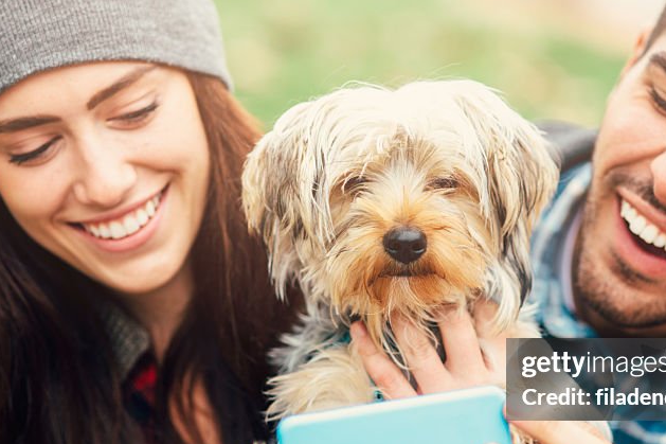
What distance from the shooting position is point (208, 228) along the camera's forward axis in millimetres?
3064

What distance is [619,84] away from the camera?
2972mm

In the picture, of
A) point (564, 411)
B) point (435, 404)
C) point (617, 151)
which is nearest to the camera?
point (435, 404)

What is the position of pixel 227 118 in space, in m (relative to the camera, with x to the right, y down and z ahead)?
(-0.36, -0.36, 3.01)

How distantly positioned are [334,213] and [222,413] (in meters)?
0.88

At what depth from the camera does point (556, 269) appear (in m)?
3.25

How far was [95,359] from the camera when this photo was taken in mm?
3103

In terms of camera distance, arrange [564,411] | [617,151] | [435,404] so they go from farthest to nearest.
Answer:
[617,151] > [564,411] > [435,404]

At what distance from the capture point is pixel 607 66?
297 inches

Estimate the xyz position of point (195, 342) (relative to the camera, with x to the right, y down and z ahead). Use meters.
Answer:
(-0.50, 0.44, 3.14)

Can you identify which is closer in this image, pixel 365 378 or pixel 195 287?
pixel 365 378

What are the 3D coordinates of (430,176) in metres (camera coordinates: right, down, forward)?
(0.31, -0.14, 2.65)

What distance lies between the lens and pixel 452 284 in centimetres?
251

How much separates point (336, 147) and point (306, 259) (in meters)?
0.37

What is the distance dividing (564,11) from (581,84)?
1.53m

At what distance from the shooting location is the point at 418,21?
26.2 ft

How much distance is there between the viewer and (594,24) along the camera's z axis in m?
8.03

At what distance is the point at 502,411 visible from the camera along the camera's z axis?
6.53ft

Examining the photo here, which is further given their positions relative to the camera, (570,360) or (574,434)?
(570,360)

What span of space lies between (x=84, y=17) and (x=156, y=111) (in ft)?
1.15

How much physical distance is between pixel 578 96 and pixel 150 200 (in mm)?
5069

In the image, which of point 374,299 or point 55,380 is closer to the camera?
point 374,299

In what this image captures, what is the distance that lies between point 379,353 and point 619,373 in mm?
817
